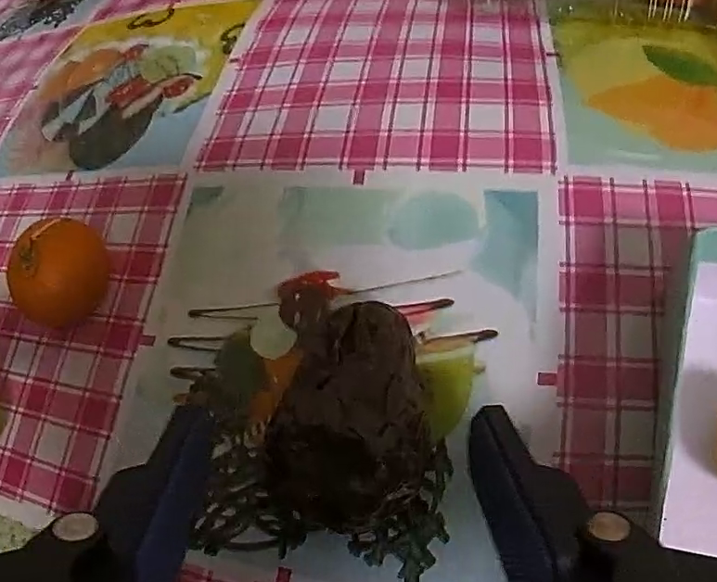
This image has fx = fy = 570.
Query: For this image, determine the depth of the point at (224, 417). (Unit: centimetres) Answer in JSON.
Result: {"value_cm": 15.1}
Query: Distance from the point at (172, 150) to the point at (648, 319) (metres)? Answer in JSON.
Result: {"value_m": 0.170}
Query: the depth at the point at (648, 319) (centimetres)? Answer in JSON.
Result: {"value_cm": 13.9}
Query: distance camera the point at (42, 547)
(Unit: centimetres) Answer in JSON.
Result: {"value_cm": 6.6}
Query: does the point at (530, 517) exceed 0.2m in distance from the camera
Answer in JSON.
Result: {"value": false}
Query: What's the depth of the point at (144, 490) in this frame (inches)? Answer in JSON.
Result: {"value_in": 3.3}
